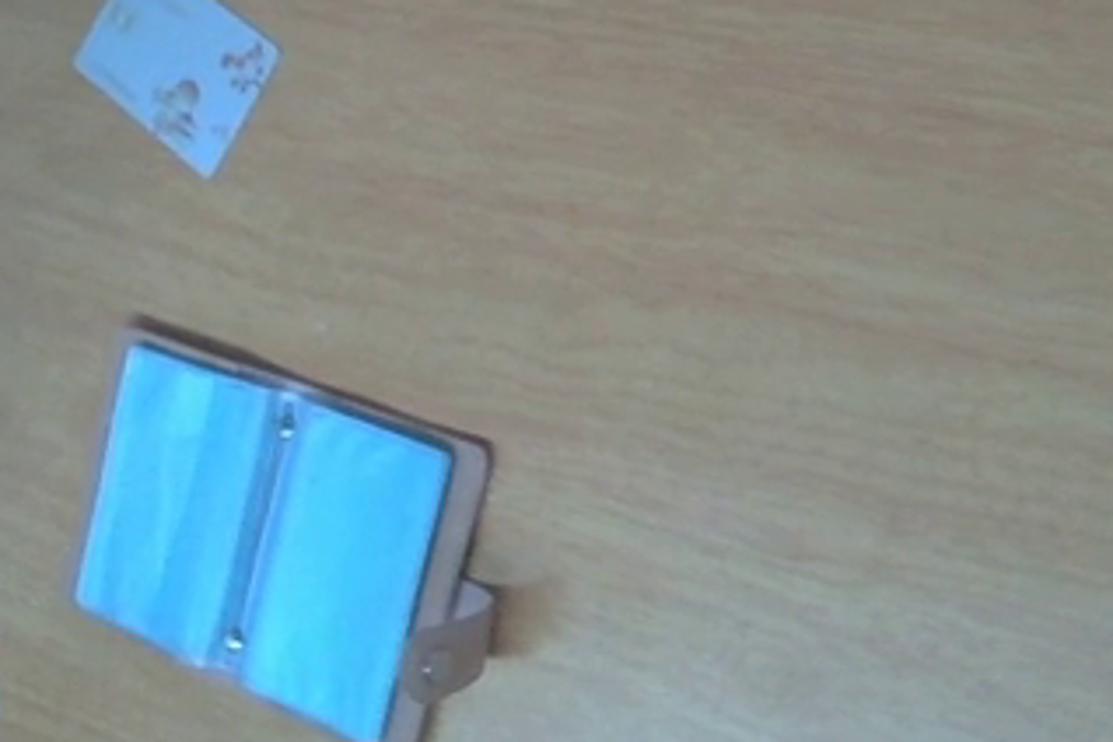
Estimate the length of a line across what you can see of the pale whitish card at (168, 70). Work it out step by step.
Real size: about 5.3 cm
Opposite edges: (134, 116), (218, 4)
Size in the image = sqrt((218 - 134)^2 + (116 - 4)^2) = 140 px
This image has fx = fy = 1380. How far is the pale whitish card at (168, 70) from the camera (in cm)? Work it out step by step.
Depth = focal length * real size / size in the image = 1380 * 5.3 / 140 = 52.2 cm
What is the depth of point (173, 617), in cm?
46.8
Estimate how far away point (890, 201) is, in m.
0.38
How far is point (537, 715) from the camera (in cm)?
41.1
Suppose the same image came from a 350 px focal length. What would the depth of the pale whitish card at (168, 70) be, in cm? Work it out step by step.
Depth = focal length * real size / size in the image = 350 * 5.3 / 140 = 13.2 cm
